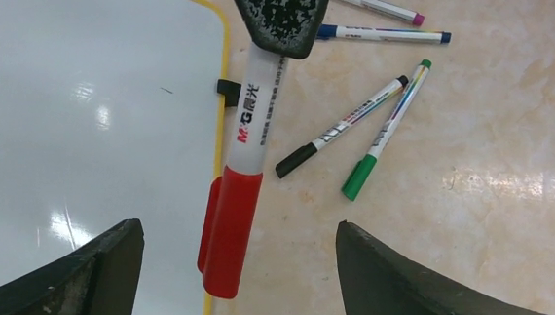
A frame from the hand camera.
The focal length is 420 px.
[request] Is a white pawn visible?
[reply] Nope
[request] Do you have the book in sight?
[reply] Nope
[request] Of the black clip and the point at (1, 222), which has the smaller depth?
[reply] The point at (1, 222)
